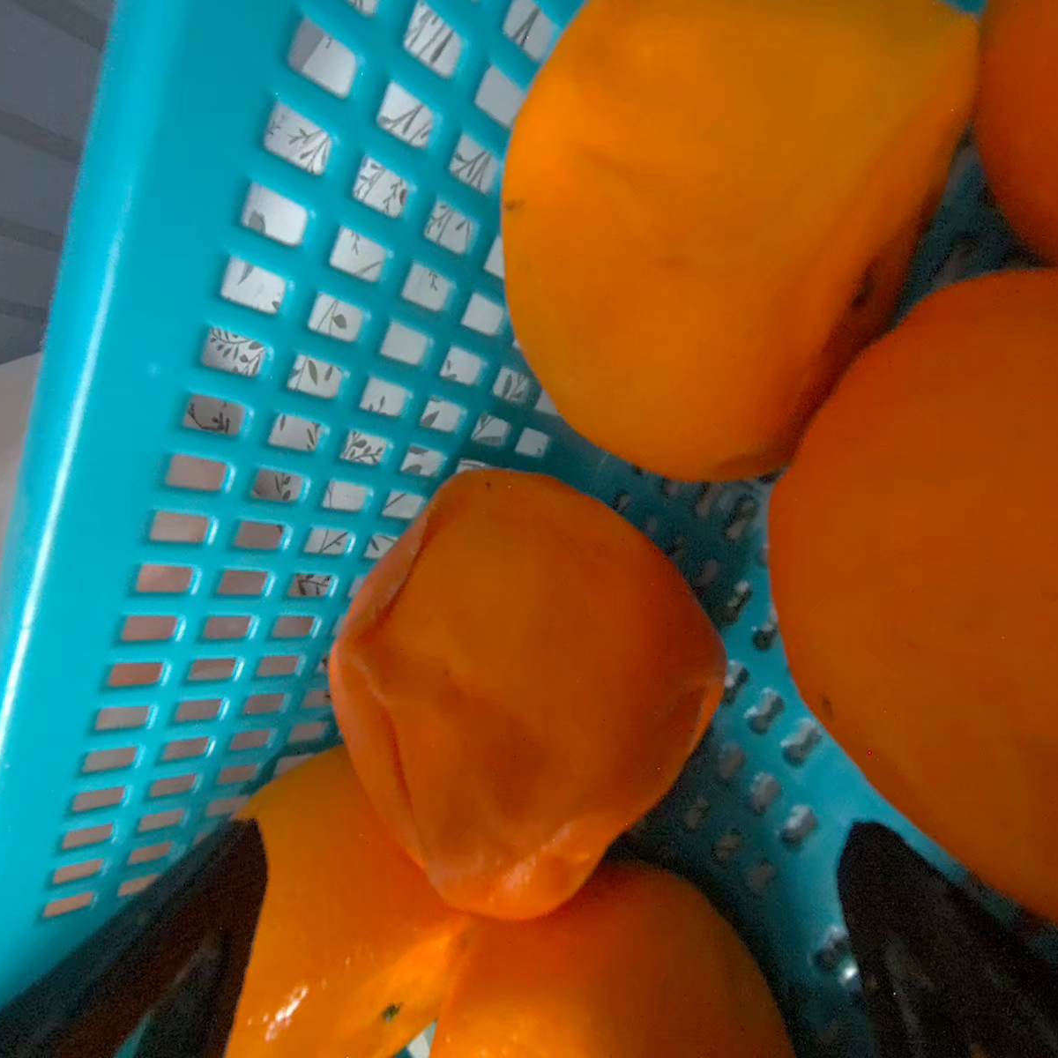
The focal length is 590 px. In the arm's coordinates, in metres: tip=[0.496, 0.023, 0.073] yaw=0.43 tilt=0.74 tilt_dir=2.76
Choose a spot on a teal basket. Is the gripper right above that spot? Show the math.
Teal basket: at (286, 368)
Going straight down, the gripper lands at: (561, 858)
Gap right in the picture ≈ -0.037 m
Gap up in the picture ≈ 0.073 m
Picture right, in the arm's axes = (cos(yaw), sin(yaw)) = (cos(0.43), sin(0.43)) = (0.909, 0.417)
Picture up, in the arm's axes = (-sin(yaw), cos(yaw)) = (-0.417, 0.909)
Move = gap right · picture right + gap up · picture up = -0.037 · (0.909, 0.417) + 0.073 · (-0.417, 0.909) = (-0.064, 0.051) m
New position = tip + move = (0.496, 0.023) + (-0.064, 0.051) = (0.432, 0.074) m
Distance to move = √((-0.064)² + 0.051²) = 0.082 m
Lined up (within 0.02 m)? 0.082 ≥ 0.02, so no
